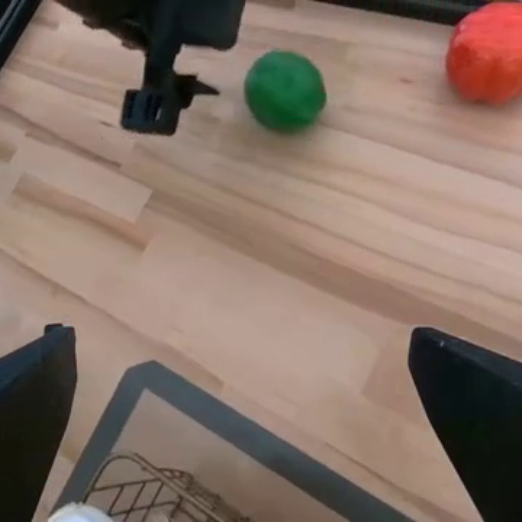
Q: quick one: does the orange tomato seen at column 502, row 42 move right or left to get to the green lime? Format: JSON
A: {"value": "left"}
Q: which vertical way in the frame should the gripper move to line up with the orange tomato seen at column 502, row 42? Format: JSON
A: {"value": "up"}
